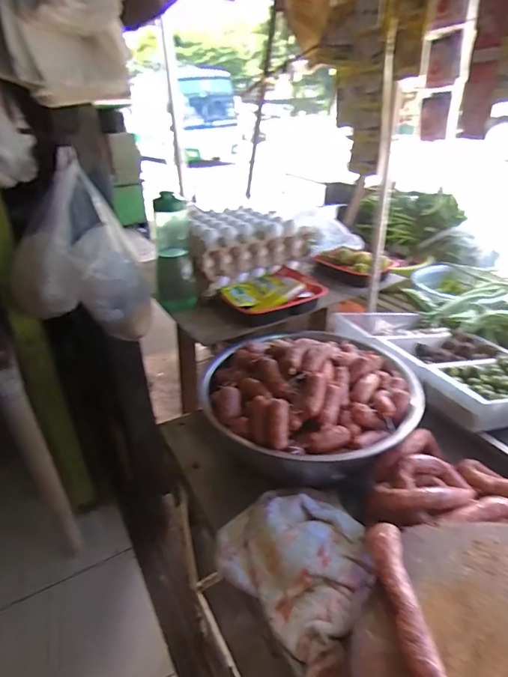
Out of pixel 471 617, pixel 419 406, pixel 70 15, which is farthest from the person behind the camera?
pixel 70 15

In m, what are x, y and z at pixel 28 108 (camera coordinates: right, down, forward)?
(-0.483, -0.492, 0.900)

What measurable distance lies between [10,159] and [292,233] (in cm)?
62.9

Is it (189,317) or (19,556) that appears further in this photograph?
(19,556)

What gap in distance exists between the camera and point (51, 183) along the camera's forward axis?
970 mm

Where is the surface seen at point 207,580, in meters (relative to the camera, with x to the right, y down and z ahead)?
(-0.117, 0.605, 1.050)

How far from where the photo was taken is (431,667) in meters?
0.358

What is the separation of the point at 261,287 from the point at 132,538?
101.2 cm

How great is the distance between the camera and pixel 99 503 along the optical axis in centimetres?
145.9

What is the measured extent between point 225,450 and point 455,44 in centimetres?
80.2

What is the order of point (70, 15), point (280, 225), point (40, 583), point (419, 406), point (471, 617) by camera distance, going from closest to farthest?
point (471, 617), point (419, 406), point (70, 15), point (280, 225), point (40, 583)

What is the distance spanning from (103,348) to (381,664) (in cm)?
107.3

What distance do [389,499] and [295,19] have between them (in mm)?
2069

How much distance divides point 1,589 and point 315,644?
45.58 inches

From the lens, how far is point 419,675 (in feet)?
1.175

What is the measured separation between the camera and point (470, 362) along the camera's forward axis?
2.663 feet

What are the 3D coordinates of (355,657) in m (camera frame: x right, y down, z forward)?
(0.096, 0.301, 0.397)

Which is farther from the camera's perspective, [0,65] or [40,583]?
[40,583]

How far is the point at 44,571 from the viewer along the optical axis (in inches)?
49.75

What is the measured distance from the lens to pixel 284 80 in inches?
73.24

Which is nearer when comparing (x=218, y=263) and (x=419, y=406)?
(x=419, y=406)

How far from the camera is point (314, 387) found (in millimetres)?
641

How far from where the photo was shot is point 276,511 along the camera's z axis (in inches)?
23.83
